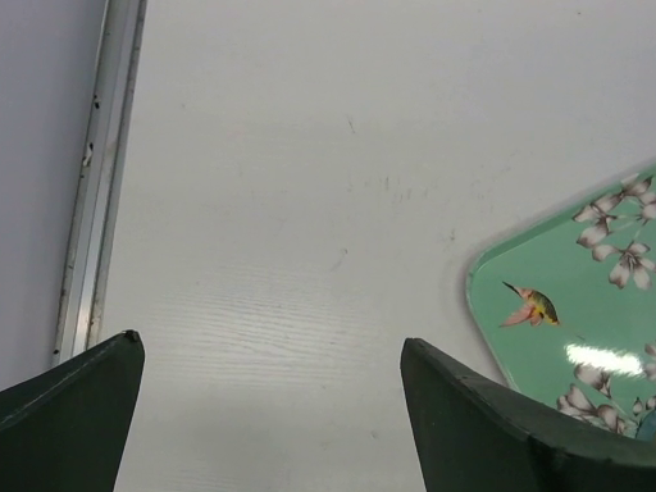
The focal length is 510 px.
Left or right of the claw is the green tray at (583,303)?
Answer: Right
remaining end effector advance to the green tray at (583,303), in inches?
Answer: 7.4 in
